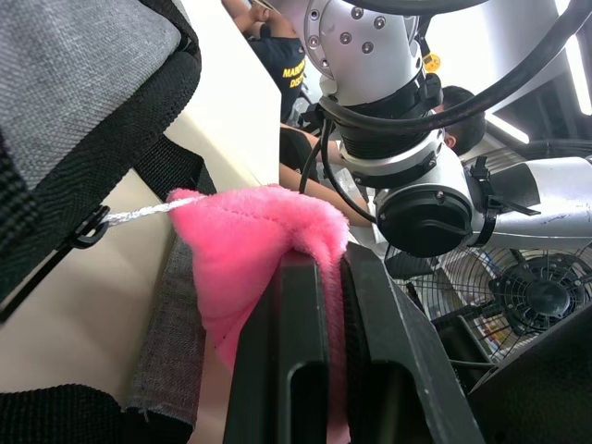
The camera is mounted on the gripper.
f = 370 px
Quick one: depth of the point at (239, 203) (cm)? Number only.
9.4
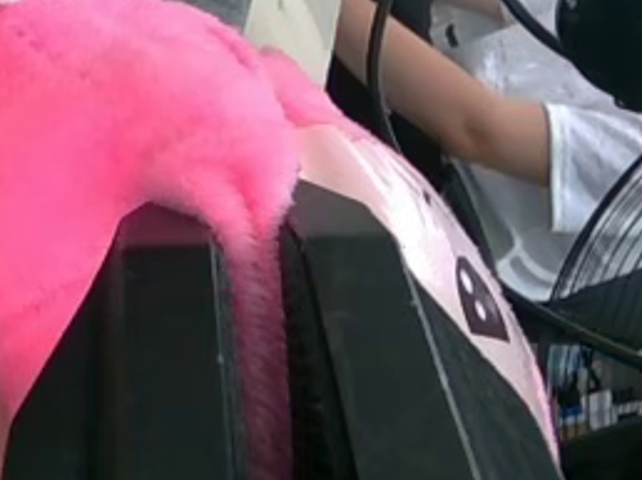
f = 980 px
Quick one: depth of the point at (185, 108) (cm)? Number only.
9.0
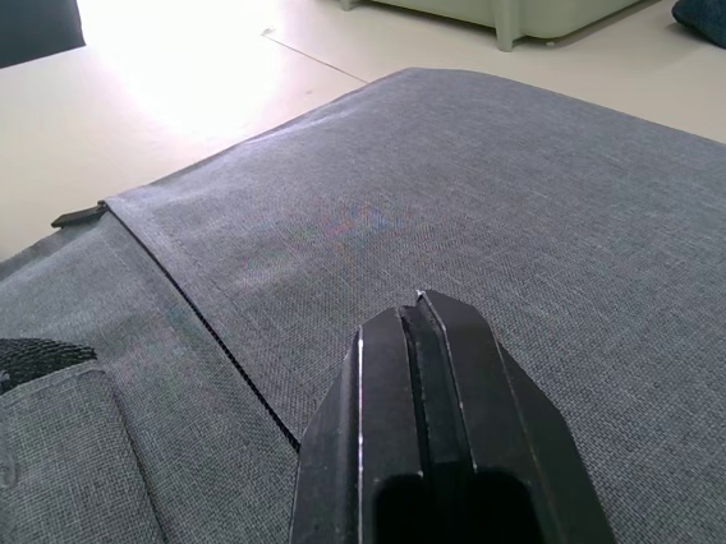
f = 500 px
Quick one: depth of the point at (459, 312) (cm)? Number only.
8.3
